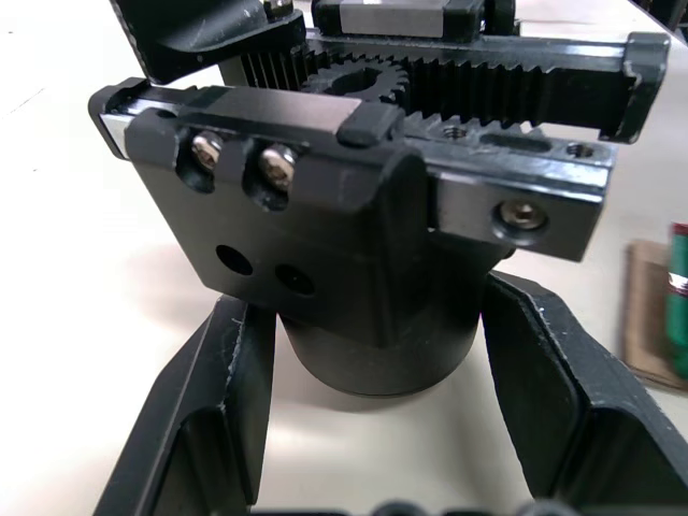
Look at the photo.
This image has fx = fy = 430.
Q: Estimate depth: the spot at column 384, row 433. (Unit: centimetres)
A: 9.6 centimetres
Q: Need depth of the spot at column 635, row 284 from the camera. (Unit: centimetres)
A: 12.0 centimetres
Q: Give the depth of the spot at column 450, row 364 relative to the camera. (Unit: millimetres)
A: 88 millimetres
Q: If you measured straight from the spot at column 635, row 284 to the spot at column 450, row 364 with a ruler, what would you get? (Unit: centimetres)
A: 7.0 centimetres
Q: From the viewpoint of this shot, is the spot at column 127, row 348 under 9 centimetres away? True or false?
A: false
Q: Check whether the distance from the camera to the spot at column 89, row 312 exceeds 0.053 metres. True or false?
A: true
